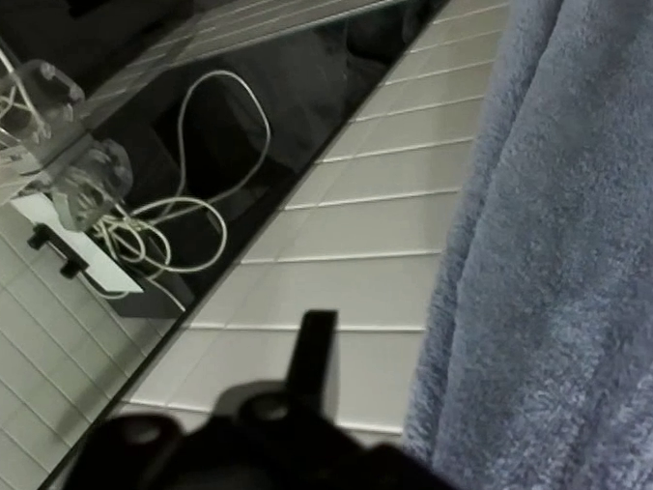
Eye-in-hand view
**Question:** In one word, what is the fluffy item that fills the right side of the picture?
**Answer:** Towel

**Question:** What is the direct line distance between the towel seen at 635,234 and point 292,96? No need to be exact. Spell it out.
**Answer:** One hundred sixty-two centimetres.

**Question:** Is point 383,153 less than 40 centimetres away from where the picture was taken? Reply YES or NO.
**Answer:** NO.

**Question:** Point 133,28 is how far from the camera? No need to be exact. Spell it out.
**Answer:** One hundred sixty-six centimetres.

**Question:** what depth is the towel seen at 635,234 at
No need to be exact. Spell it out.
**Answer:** Twenty-three centimetres.

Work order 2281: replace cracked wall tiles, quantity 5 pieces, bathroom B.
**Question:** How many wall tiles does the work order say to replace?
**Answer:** 5 pieces

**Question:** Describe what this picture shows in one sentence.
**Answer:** A blue-grey towel hangs beside a white tiled wall, with a dark glossy surface and a tangle of pale cable to the left and the dark, blurry parts of a gripper at the bottom.

